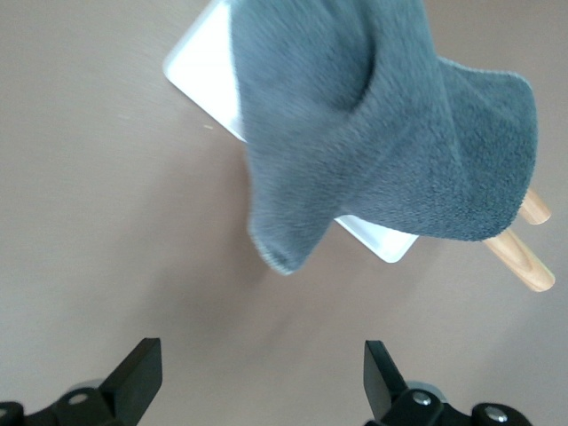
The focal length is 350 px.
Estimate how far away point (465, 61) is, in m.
0.283
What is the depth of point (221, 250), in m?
0.262
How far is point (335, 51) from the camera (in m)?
0.123
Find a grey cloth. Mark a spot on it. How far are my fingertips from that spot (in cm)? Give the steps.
Where the fingertips would meet: pixel (265, 346), depth: about 16.4 cm
Grey cloth: pixel (367, 126), depth: about 12.4 cm
Ahead = object depth - fingertip depth = 12.4 - 16.4 = -4.0 cm
Right of the fingertips: about 3.9 cm
Down from the fingertips: about -9.5 cm
Distance = sqrt(ahead^2 + right^2 + down^2) = sqrt((-4.0)^2 + 3.9^2 + (-9.5)^2) = 11.0 cm
